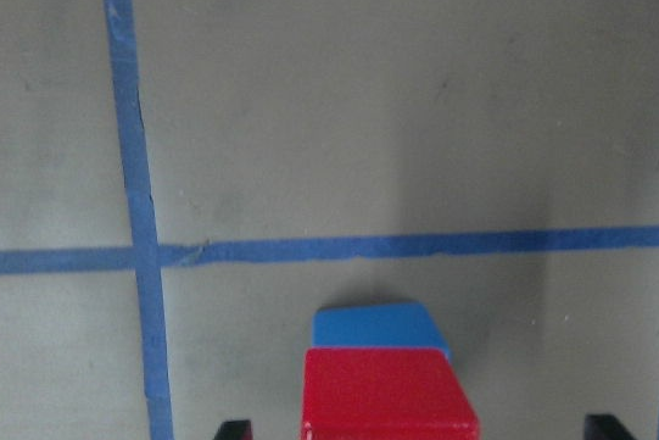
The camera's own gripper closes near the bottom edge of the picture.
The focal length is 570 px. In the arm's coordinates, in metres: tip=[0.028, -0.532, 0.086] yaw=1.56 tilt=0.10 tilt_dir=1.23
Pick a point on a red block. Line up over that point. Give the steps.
Red block: pixel (390, 422)
Spot straight below the gripper: (414, 430)
Offset right in the image ~ -0.008 m
Offset up in the image ~ 0.007 m
Image right, in the arm's axes = (cos(yaw), sin(yaw)) = (cos(1.56), sin(1.56)) = (0.011, 1.000)
Image up, in the arm's axes = (-sin(yaw), cos(yaw)) = (-1.000, 0.011)
Move = offset right * image right + offset up * image up = -0.008 * (0.011, 1.000) + 0.007 * (-1.000, 0.011) = (-0.007, -0.008) m
Goal = tip + move = (0.028, -0.532) + (-0.007, -0.008) = (0.021, -0.540) m
Length of the move = sqrt((-0.007)**2 + (-0.008)**2) = 0.011 m
Lined up before moving (within 0.02 m)? 0.011 < 0.02, so yes
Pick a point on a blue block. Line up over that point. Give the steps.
Blue block: pixel (390, 324)
Spot straight below the gripper: (414, 430)
Offset right in the image ~ 0.002 m
Offset up in the image ~ 0.010 m
Image right, in the arm's axes = (cos(yaw), sin(yaw)) = (cos(1.56), sin(1.56)) = (0.011, 1.000)
Image up, in the arm's axes = (-sin(yaw), cos(yaw)) = (-1.000, 0.011)
Move = offset right * image right + offset up * image up = 0.002 * (0.011, 1.000) + 0.010 * (-1.000, 0.011) = (-0.010, 0.002) m
Goal = tip + move = (0.028, -0.532) + (-0.010, 0.002) = (0.018, -0.530) m
Length of the move = sqrt((-0.010)**2 + 0.002**2) = 0.010 m
Lined up before moving (within 0.02 m)? 0.010 < 0.02, so yes
